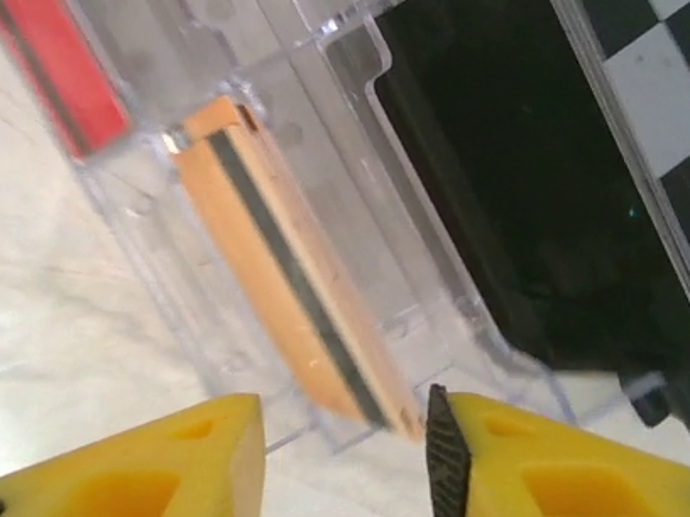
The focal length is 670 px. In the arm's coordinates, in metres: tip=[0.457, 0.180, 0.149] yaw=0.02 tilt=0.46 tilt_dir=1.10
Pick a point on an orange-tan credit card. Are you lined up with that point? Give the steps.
Orange-tan credit card: at (288, 277)
Going straight down, the gripper lands at: (280, 303)
Gap right in the picture ≈ 0.001 m
Gap up in the picture ≈ 0.008 m
Picture right, in the arm's axes = (cos(yaw), sin(yaw)) = (cos(0.02), sin(0.02)) = (1.000, 0.020)
Picture up, in the arm's axes = (-sin(yaw), cos(yaw)) = (-0.020, 1.000)
Move = gap right × picture right + gap up × picture up = 0.001 × (1.000, 0.020) + 0.008 × (-0.020, 1.000) = (0.001, 0.008) m
Target = tip + move = (0.457, 0.180) + (0.001, 0.008) = (0.458, 0.188) m
Distance to move = √(0.001² + 0.008²) = 0.008 m
Lined up (within 0.02 m)? 0.008 < 0.02, so yes
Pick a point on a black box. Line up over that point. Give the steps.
Black box: at (533, 176)
Going straight down, the gripper lands at: (280, 303)
Gap right in the picture ≈ 0.045 m
Gap up in the picture ≈ 0.033 m
Picture right, in the arm's axes = (cos(yaw), sin(yaw)) = (cos(0.02), sin(0.02)) = (1.000, 0.020)
Picture up, in the arm's axes = (-sin(yaw), cos(yaw)) = (-0.020, 1.000)
Move = gap right × picture right + gap up × picture up = 0.045 × (1.000, 0.020) + 0.033 × (-0.020, 1.000) = (0.044, 0.034) m
Target = tip + move = (0.457, 0.180) + (0.044, 0.034) = (0.501, 0.214) m
Distance to move = √(0.044² + 0.034²) = 0.056 m
Already lined up (within 0.02 m)? 0.056 ≥ 0.02, so no
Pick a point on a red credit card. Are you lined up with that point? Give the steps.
Red credit card: at (17, 7)
Going straight down, the gripper lands at: (280, 303)
Gap right in the picture ≈ -0.067 m
Gap up in the picture ≈ 0.079 m
Picture right, in the arm's axes = (cos(yaw), sin(yaw)) = (cos(0.02), sin(0.02)) = (1.000, 0.020)
Picture up, in the arm's axes = (-sin(yaw), cos(yaw)) = (-0.020, 1.000)
Move = gap right × picture right + gap up × picture up = -0.067 × (1.000, 0.020) + 0.079 × (-0.020, 1.000) = (-0.069, 0.078) m
Target = tip + move = (0.457, 0.180) + (-0.069, 0.078) = (0.388, 0.258) m
Distance to move = √((-0.069)² + 0.078²) = 0.104 m
Lined up (within 0.02 m)? 0.104 ≥ 0.02, so no
